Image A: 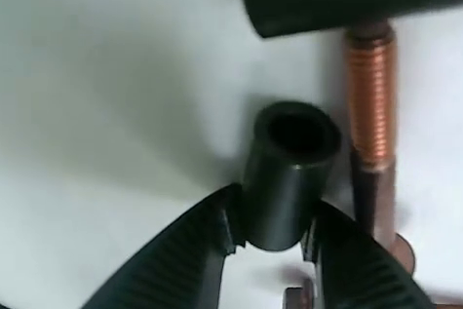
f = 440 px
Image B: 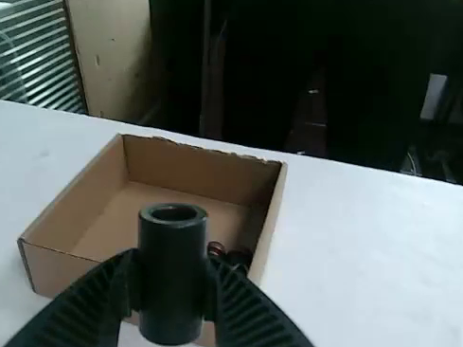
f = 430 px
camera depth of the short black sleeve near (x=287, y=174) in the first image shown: 97mm
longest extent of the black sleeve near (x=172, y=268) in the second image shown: 45mm
